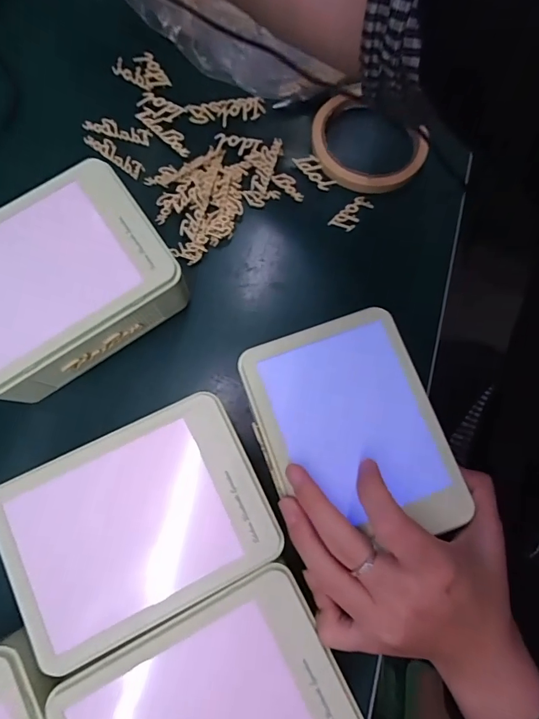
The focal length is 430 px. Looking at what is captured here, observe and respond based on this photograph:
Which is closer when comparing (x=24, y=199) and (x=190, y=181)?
(x=24, y=199)

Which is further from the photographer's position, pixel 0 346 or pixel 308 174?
pixel 0 346

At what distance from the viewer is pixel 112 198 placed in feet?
0.894

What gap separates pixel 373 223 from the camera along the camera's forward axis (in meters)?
0.375

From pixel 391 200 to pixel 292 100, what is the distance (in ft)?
0.383

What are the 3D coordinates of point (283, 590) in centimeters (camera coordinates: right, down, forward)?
(0.7, 12.6, 23.5)

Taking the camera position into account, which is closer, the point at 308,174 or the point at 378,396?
the point at 378,396

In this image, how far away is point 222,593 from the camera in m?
0.232

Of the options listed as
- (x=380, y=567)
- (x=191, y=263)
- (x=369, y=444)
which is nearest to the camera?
(x=380, y=567)

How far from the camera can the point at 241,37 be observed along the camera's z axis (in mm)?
311

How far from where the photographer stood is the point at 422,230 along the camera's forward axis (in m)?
0.373

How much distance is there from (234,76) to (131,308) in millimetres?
221

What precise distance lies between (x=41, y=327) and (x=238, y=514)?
11.01 inches

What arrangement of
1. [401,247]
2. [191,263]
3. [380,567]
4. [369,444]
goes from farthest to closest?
[401,247]
[191,263]
[369,444]
[380,567]

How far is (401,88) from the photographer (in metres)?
0.226

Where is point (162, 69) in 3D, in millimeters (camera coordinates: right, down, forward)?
(-89, -242, 358)

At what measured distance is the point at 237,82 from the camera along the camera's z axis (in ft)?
1.148

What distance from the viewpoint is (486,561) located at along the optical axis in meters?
0.239

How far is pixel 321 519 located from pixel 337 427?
0.175 ft

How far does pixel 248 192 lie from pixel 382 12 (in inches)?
6.13

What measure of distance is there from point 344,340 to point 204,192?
0.539 feet

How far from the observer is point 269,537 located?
0.240m

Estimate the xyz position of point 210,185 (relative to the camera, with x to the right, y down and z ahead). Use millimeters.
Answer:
(-46, -135, 331)
